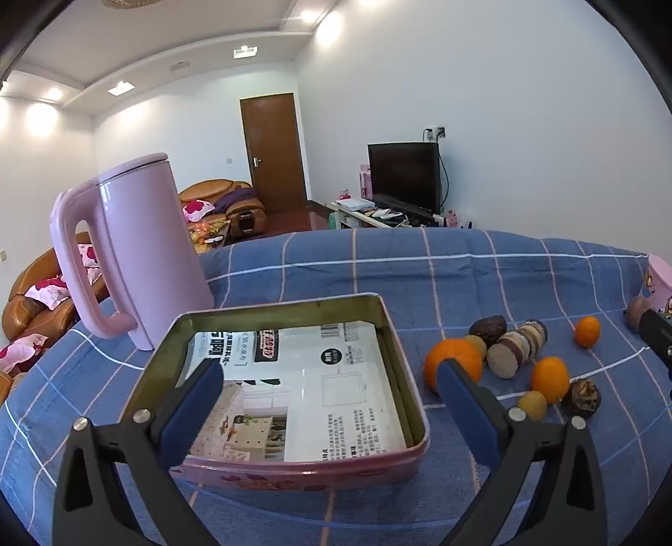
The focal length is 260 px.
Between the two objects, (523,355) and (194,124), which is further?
(194,124)

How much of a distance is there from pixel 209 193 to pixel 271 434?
12.184ft

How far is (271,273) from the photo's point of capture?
32.7 centimetres

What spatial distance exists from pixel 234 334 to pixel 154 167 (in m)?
0.199

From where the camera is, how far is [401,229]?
0.316 meters

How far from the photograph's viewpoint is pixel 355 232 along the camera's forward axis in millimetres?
328

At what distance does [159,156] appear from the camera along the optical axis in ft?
0.688

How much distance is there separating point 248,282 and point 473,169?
1.413 meters

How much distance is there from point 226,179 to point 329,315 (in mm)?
4061

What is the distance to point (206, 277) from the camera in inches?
14.14

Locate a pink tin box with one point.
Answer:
[414, 403]

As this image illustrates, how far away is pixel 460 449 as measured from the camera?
131 mm

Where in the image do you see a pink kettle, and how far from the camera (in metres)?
[139, 248], 0.212 metres

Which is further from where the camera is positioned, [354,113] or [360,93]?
[354,113]

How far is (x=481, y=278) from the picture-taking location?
264 millimetres

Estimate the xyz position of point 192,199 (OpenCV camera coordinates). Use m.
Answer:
(-1.890, -1.228, 3.071)

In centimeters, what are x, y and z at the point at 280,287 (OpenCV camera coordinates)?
(-6.0, 0.0, 31.9)

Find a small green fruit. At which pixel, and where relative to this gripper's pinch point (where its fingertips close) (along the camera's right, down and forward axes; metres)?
(532, 404), offset (0.145, 0.048, -0.006)

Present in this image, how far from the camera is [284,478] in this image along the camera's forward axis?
10.8 cm

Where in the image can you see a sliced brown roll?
[518, 350]

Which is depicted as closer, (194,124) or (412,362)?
(412,362)
